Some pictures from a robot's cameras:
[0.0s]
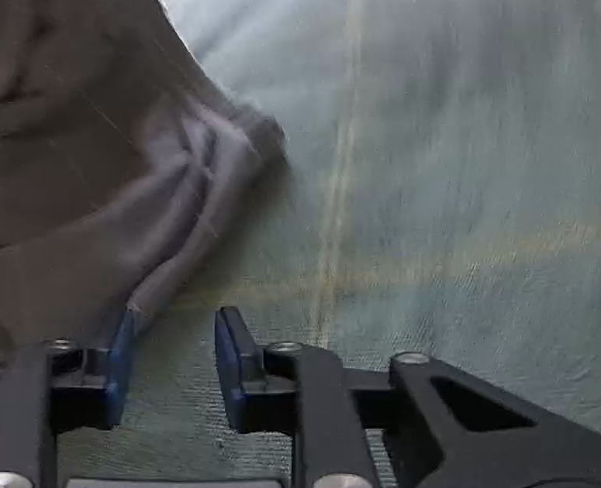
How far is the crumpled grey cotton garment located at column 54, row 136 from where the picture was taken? Approximately 21.5 cm.
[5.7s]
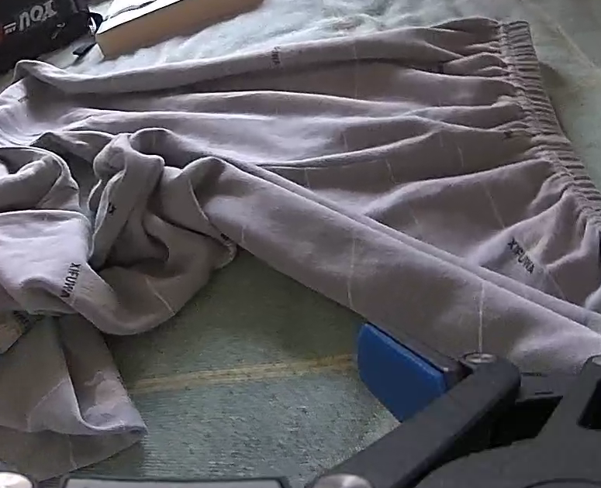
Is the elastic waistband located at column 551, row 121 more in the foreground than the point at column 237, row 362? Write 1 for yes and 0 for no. 0
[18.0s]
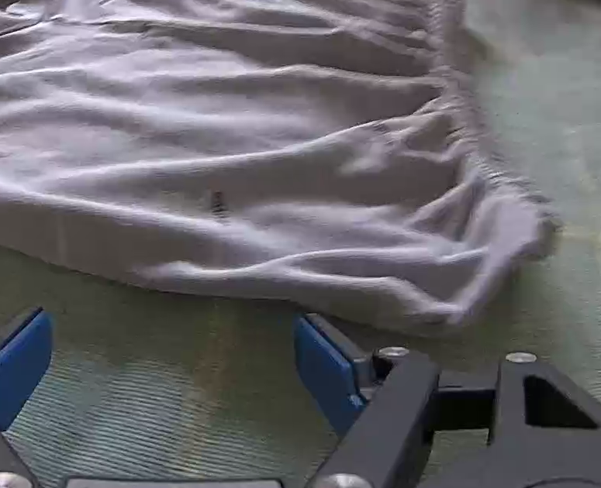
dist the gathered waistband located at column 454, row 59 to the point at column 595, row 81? Approximately 11.8 cm.
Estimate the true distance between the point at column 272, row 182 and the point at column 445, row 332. Approximately 8.7 cm.
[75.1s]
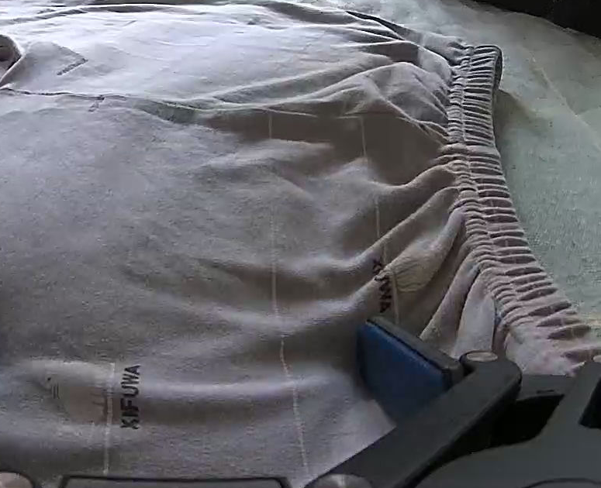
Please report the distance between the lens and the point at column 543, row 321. Approximately 13.6 cm.
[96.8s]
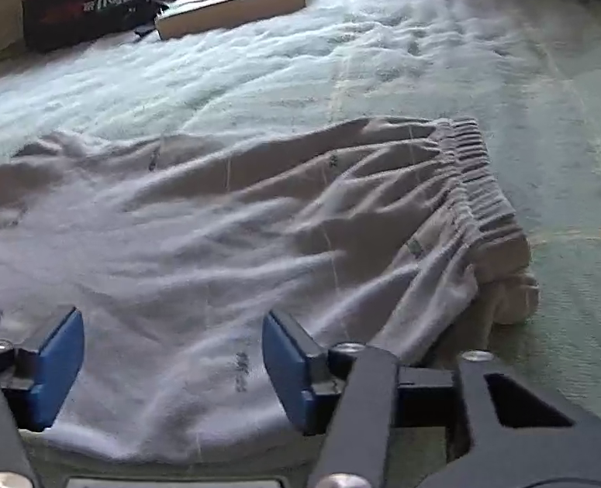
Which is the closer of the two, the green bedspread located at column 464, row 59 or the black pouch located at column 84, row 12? The green bedspread.
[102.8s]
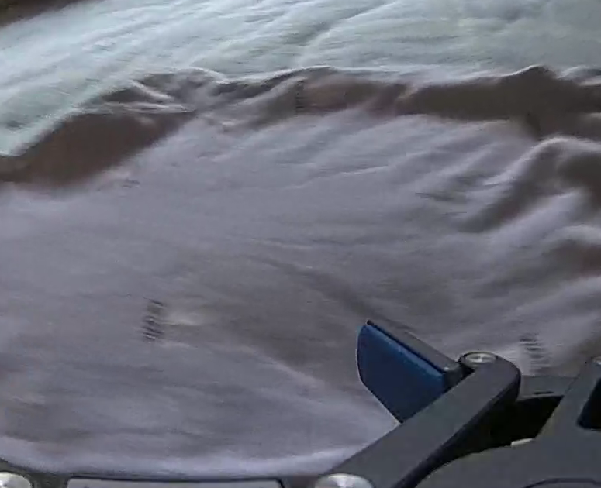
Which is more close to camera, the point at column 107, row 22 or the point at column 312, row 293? The point at column 312, row 293.
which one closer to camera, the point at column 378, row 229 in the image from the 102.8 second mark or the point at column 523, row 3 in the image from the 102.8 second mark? The point at column 378, row 229 in the image from the 102.8 second mark.
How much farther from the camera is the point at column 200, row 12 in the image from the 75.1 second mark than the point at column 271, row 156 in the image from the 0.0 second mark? 15.3 cm.
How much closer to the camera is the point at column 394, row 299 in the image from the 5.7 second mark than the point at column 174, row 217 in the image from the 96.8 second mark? 5.8 cm.
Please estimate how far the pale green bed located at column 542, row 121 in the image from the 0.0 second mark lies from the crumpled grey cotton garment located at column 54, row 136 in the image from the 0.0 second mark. Approximately 18.7 cm.
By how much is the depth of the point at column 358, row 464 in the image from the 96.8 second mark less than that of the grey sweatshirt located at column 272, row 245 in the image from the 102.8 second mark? 14.3 cm.
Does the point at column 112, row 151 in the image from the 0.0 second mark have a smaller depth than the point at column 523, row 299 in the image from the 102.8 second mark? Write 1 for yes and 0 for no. 0
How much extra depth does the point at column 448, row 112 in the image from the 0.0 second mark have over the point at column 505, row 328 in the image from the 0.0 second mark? Approximately 5.5 cm.
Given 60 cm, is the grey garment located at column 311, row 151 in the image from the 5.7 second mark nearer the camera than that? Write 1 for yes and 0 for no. 1
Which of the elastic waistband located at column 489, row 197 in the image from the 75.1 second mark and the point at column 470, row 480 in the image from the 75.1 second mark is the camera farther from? The elastic waistband located at column 489, row 197 in the image from the 75.1 second mark.
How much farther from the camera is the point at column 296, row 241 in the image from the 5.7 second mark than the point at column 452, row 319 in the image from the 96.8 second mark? 6.2 cm.
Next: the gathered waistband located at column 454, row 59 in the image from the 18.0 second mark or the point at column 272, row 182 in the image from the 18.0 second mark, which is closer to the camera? The point at column 272, row 182 in the image from the 18.0 second mark.
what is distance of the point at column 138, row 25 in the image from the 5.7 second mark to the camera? Approximately 53.5 cm.
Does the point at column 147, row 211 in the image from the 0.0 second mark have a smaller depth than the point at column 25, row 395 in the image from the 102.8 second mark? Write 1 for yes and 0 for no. 0
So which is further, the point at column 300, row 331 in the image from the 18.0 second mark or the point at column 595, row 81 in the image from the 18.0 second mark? The point at column 595, row 81 in the image from the 18.0 second mark.
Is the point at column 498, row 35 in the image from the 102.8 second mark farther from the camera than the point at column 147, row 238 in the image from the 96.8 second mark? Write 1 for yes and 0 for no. 1
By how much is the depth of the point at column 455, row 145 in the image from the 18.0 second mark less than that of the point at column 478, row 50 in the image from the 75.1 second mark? 6.7 cm.
